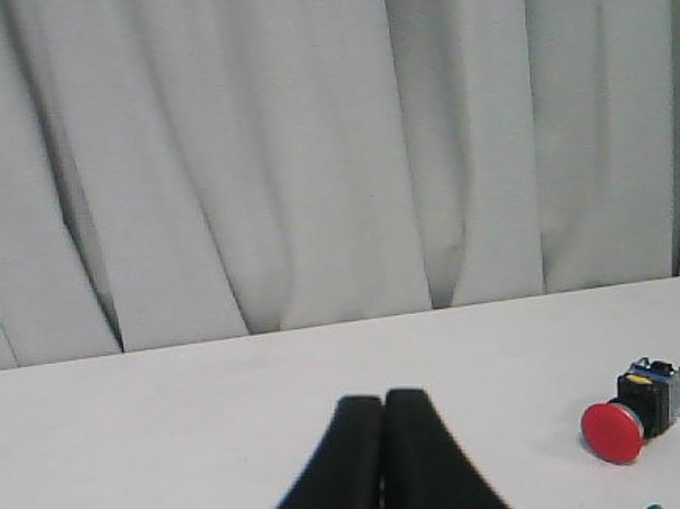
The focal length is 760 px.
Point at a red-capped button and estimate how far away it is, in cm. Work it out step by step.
Position in the image: (612, 428)
Edge pixels: (583, 433), (643, 433)
Apparent size = 643 − 583 = 60 px
Physical size ≈ 3.6 cm
Distance from the camera = focal length × physical size / apparent size = 760 × 3.6 / 60 = 45.6 cm
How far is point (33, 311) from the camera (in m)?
0.667
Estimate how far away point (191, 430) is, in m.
0.572
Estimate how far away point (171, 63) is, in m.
0.591
